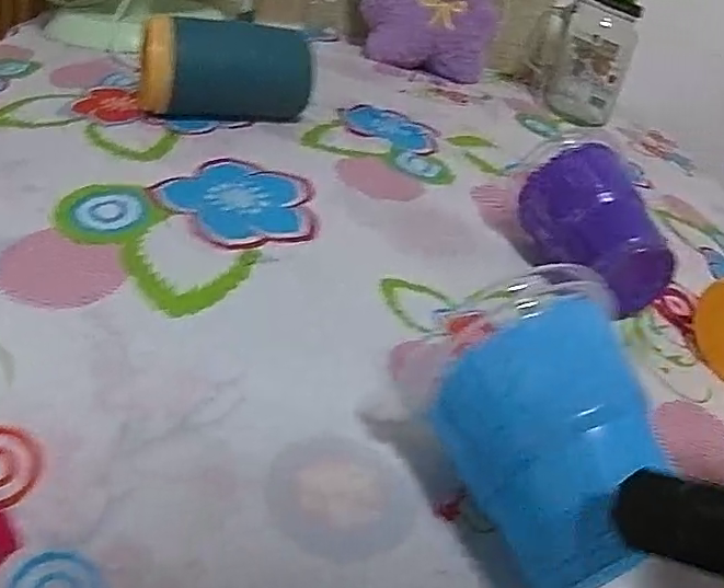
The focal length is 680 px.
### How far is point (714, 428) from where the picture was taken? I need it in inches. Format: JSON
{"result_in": 11.4}

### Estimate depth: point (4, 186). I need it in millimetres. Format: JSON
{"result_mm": 307}

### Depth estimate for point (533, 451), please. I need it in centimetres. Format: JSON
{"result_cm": 17.4}

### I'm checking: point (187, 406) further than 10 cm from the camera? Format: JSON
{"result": true}

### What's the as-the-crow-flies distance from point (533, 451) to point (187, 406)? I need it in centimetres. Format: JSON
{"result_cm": 11.3}

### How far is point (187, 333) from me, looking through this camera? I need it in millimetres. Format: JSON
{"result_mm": 246}

